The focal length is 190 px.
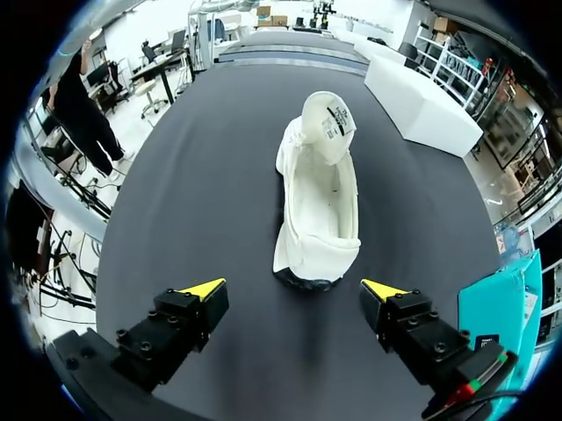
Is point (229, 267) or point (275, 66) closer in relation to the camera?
point (229, 267)

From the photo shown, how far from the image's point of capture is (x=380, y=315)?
7.6cm

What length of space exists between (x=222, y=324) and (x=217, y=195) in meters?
0.190

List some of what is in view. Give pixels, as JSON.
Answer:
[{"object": "shoe", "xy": [318, 197]}]

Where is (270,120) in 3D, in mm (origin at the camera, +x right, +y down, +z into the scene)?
(-51, -211, 367)

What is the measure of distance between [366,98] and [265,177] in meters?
0.471

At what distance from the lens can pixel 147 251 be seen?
21.7 centimetres

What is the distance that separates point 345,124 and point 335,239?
0.372 feet

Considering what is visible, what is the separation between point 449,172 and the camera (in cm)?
36.8

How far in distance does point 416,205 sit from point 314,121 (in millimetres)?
256

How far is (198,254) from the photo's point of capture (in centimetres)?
22.7

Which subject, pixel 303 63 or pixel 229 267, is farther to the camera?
pixel 303 63

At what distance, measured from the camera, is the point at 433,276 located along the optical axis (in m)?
0.238

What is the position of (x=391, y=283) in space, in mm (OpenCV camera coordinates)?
(142, 100, 231)

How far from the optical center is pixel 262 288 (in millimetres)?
218

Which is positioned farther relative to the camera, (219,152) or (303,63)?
(303,63)

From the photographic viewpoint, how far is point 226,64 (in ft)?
1.928

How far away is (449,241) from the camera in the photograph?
27.1cm
